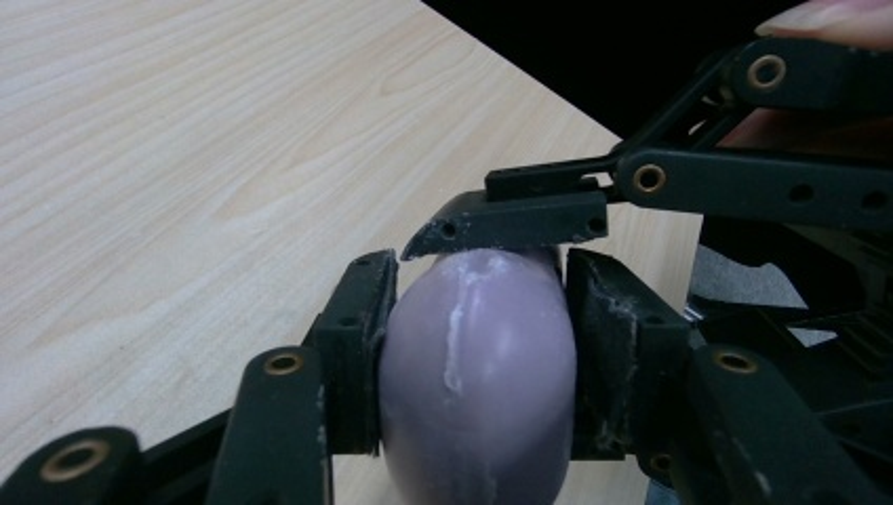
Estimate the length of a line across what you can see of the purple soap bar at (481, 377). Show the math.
True size ≈ 3.1 cm
Edges: (380, 377), (573, 377)
Size in pixels = 573 - 380 = 193 px
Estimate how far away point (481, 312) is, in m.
0.07
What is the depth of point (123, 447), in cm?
5.3
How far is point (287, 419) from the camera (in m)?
0.06
